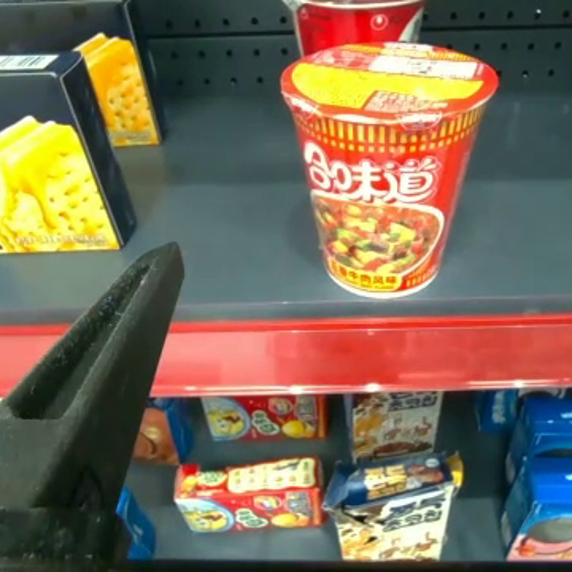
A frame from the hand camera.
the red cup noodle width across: 7.1 cm
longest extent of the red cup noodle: 11.2 cm
